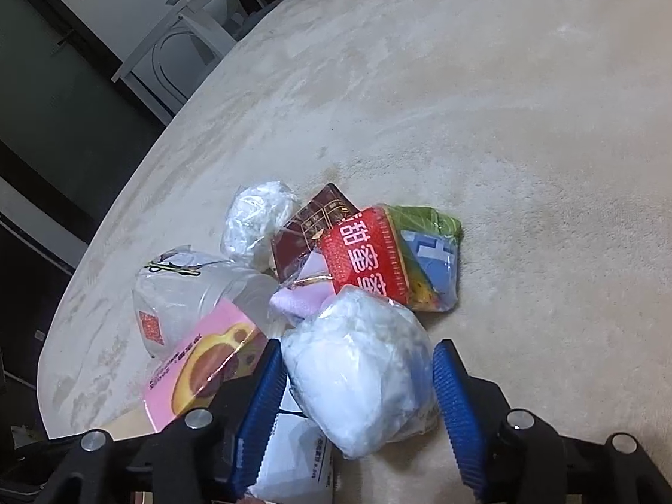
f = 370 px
If the image's left-right axis were reversed, which side of the pink packet located at [223, 348] would the white plastic-wrapped wad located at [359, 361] be on: left or right?
[A] right [B] left
[B]
From the camera's view, which side of the pink packet located at [223, 348] should I push, left or right, to slide it away from the white plastic-wrapped wad?
[A] right [B] left
[A]
